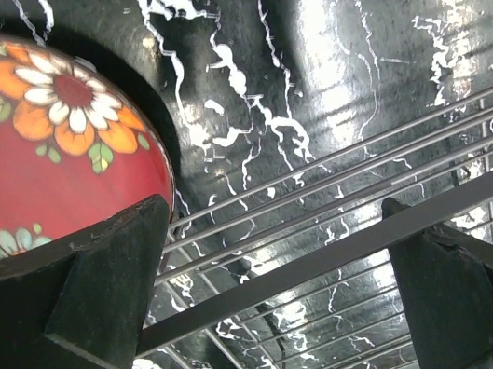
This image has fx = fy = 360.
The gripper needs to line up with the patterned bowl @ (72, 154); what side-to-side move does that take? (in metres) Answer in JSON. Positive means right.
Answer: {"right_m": -0.113}
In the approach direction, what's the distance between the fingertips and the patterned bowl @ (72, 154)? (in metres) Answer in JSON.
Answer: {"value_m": 0.046}
